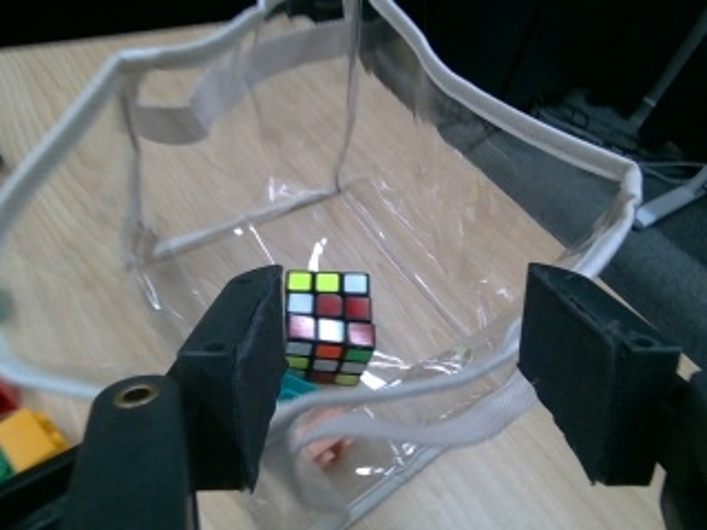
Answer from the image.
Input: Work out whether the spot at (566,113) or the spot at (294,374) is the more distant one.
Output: The spot at (566,113)
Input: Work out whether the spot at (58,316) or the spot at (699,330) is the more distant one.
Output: The spot at (699,330)
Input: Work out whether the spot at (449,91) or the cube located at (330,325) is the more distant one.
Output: The cube located at (330,325)
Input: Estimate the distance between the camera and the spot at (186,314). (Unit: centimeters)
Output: 35.2 cm
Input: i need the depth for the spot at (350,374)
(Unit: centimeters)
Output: 32.3 cm
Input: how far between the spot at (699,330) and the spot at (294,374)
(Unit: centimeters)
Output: 140.4 cm
